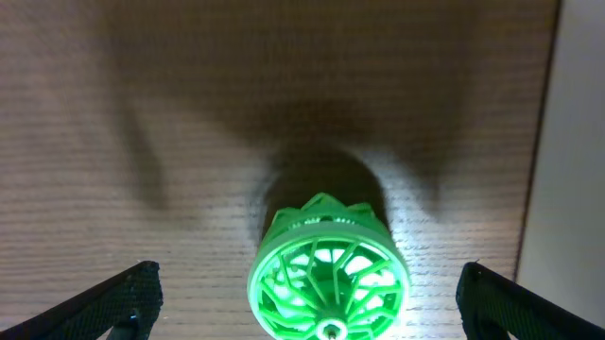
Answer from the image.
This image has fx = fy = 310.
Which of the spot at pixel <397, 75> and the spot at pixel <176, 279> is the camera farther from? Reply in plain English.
In terms of distance to the camera, between the spot at pixel <397, 75> and the spot at pixel <176, 279> the larger belongs to the spot at pixel <176, 279>.
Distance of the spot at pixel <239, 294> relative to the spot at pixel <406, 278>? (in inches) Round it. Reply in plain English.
distance from the spot at pixel <406, 278> to the spot at pixel <239, 294> is roughly 3 inches
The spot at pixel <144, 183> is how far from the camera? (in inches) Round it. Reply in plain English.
From the look of it, the spot at pixel <144, 183> is 4 inches from the camera.
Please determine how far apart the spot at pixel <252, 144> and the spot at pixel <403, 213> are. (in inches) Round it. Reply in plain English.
From the spot at pixel <252, 144> to the spot at pixel <403, 213> it is 2 inches.
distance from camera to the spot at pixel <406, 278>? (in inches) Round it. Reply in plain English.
Looking through the camera, the spot at pixel <406, 278> is about 4 inches away.
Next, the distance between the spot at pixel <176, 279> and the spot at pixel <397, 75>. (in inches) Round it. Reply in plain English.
In the real scene, the spot at pixel <176, 279> and the spot at pixel <397, 75> are separated by 4 inches, point to point.
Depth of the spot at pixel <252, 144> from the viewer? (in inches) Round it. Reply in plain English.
From the lens, the spot at pixel <252, 144> is about 4 inches away.
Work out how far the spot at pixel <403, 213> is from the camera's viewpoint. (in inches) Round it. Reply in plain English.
The camera is separated from the spot at pixel <403, 213> by 4 inches.
